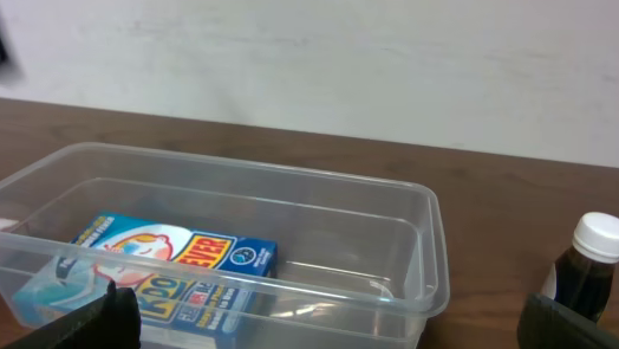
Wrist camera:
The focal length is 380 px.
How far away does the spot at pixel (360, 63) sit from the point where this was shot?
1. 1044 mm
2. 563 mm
2.
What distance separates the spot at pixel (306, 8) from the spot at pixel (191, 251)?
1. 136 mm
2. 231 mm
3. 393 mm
3.
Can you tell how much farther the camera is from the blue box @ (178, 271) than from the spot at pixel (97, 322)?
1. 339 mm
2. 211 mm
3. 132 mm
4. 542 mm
3.
